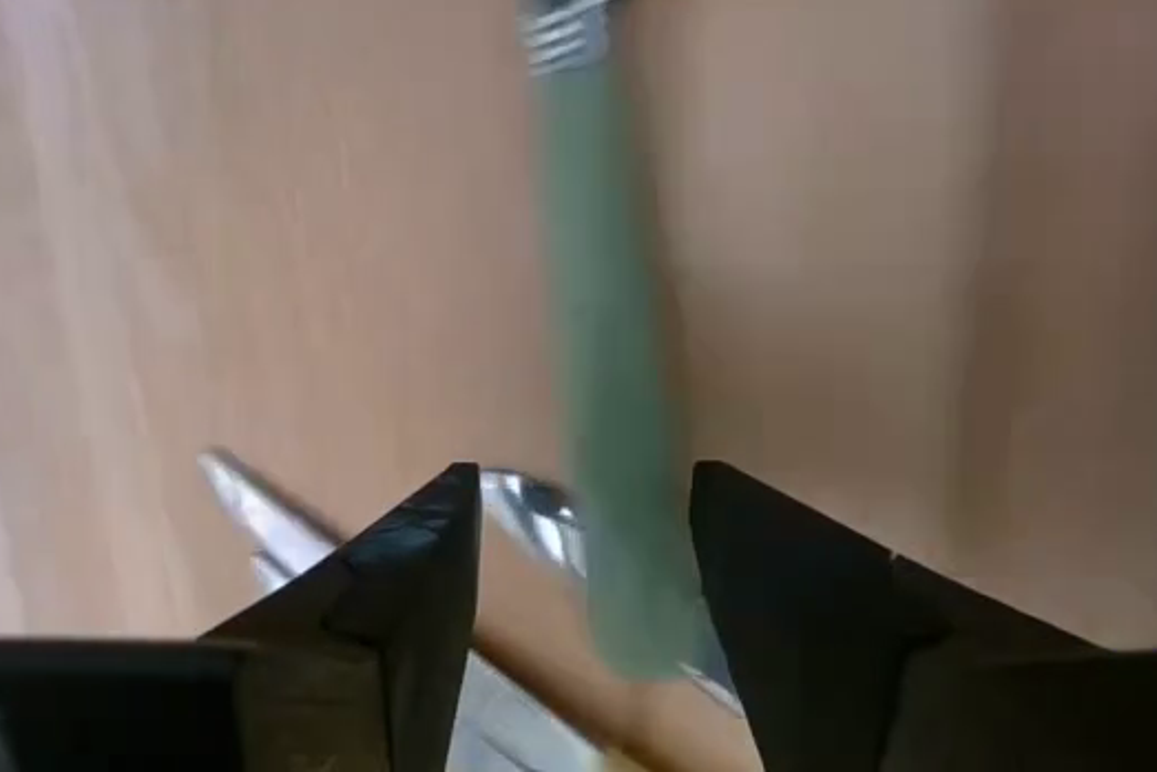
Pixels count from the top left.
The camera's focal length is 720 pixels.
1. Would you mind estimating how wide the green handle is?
17 millimeters.
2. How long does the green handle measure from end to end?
102 millimeters.
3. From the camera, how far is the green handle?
118 millimeters.
